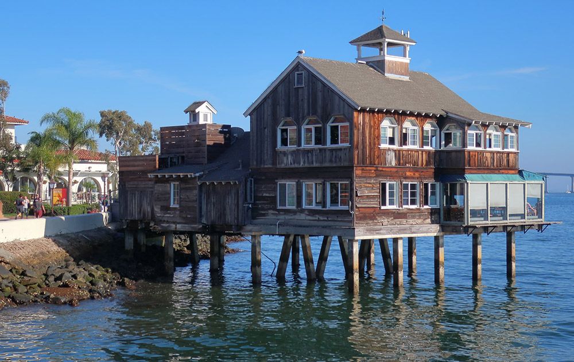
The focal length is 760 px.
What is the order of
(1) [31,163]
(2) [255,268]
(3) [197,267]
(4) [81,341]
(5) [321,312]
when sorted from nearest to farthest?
(4) [81,341] → (5) [321,312] → (2) [255,268] → (3) [197,267] → (1) [31,163]

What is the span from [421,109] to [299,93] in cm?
666

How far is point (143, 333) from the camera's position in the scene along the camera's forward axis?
32.3 meters

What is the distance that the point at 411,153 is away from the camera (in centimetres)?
4100

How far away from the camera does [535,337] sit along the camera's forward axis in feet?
109

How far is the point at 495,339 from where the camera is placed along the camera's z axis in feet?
106

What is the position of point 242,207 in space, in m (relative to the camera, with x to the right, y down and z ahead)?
(-2.51, 1.51, 43.06)

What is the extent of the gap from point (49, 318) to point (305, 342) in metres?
11.8

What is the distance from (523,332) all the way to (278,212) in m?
14.5

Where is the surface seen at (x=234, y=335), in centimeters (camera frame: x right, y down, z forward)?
(-221, 650, 3212)

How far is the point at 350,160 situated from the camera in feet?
127

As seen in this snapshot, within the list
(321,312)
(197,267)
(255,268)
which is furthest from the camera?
(197,267)

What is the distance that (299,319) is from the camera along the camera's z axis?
35.2 meters

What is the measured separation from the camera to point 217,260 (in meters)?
49.8

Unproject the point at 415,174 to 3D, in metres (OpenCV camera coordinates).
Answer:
(6.97, -0.36, 41.25)

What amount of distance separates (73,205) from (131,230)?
18043 mm

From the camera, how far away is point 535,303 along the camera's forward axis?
134 feet

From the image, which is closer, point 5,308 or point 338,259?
point 5,308

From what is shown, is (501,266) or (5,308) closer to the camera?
(5,308)

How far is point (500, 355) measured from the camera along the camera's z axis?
2973 cm

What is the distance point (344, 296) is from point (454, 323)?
741 cm

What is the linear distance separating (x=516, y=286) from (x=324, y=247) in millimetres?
12010
